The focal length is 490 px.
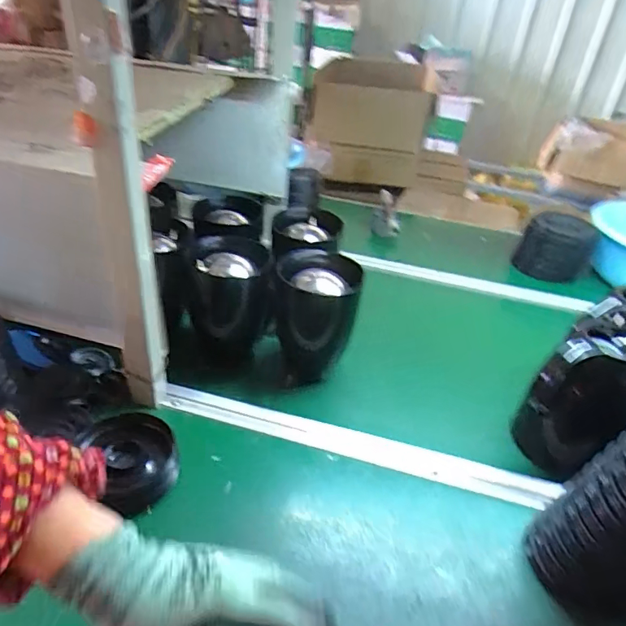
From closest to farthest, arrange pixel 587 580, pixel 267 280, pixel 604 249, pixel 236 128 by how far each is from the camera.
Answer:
pixel 587 580 < pixel 267 280 < pixel 236 128 < pixel 604 249

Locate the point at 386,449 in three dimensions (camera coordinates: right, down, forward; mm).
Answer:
(103, 192, 681)

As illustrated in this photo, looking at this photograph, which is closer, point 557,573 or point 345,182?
point 557,573

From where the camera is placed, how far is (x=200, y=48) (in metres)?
1.39

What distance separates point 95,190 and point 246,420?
0.37 m

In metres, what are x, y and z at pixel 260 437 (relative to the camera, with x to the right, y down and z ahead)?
(-0.074, 0.175, 0.684)

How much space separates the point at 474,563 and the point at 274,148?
78.6 centimetres

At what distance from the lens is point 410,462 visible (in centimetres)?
66.7

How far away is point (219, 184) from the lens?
1102mm

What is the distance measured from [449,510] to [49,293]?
0.65 m

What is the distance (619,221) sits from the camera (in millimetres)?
1287

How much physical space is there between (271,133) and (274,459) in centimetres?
63.6

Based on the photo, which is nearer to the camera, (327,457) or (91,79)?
(91,79)

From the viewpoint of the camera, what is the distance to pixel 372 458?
2.211 feet

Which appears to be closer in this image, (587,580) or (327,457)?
(587,580)

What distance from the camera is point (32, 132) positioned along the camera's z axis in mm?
651

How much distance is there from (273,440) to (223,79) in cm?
68.2

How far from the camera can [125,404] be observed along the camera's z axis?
687 millimetres

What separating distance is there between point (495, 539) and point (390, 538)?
5.07 inches

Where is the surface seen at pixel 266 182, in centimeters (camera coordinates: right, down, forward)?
(-10.1, -28.1, 104.9)

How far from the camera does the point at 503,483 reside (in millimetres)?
650

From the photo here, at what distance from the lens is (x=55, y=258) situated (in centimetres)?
69.4

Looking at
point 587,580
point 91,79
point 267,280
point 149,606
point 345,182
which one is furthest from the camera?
point 345,182
